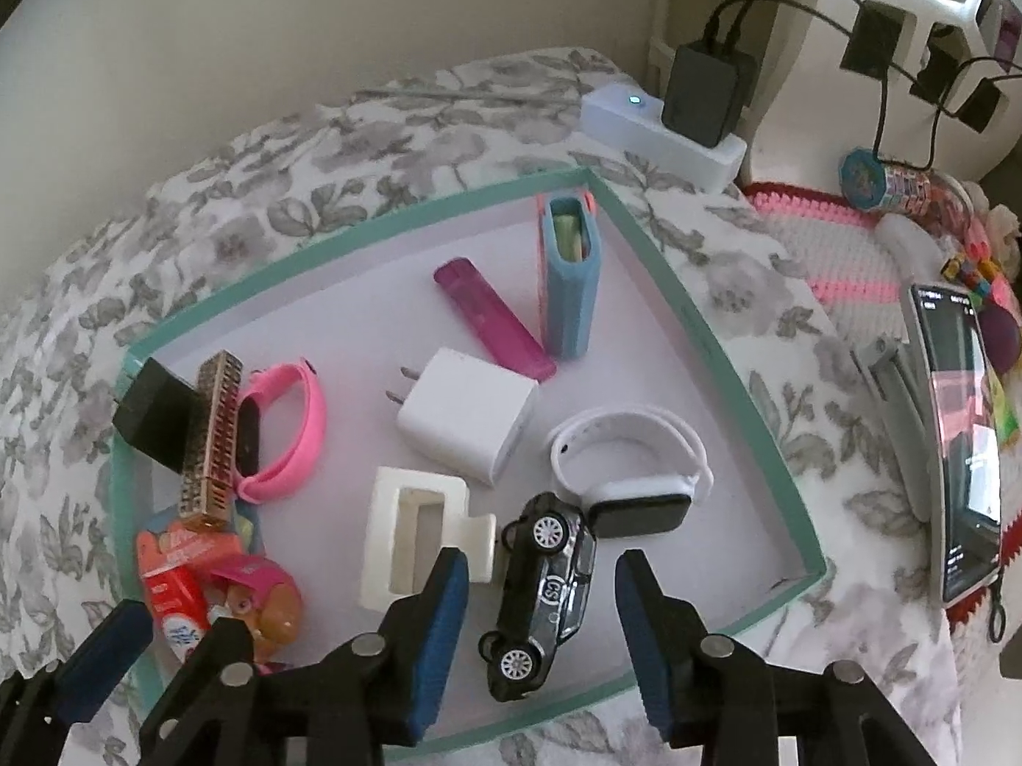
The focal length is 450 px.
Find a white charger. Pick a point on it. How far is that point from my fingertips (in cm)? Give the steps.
Where the fingertips would meet: pixel (540, 566), depth ≈ 12.9 cm
White charger: pixel (465, 412), depth ≈ 16.5 cm
Ahead = object depth − fingertip depth = 16.5 − 12.9 = 3.6 cm
Right of the fingertips ≈ -2.7 cm
Down from the fingertips ≈ -4.7 cm
Distance = √(ahead² + right² + down²) = √(3.6² + (-2.7)² + (-4.7)²) = 6.5 cm
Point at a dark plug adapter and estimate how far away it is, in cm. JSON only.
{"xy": [711, 83], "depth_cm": 18.7}
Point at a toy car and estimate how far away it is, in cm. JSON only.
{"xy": [551, 552], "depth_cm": 14.2}
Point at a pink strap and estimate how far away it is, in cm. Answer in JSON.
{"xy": [281, 479], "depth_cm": 16.9}
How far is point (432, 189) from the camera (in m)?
0.250
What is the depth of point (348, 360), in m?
0.205
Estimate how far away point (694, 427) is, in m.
0.192
